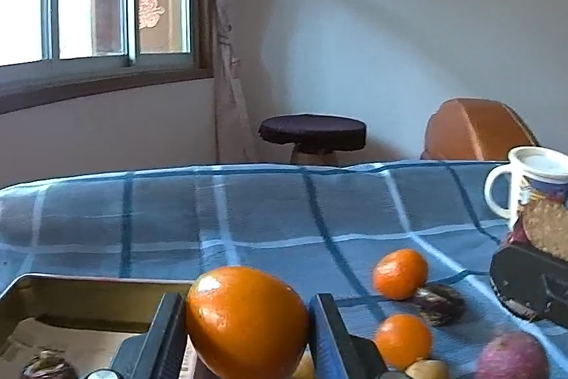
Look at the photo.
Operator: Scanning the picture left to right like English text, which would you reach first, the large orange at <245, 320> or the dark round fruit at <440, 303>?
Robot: The large orange.
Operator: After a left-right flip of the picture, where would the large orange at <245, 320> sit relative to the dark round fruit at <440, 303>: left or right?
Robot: Right.
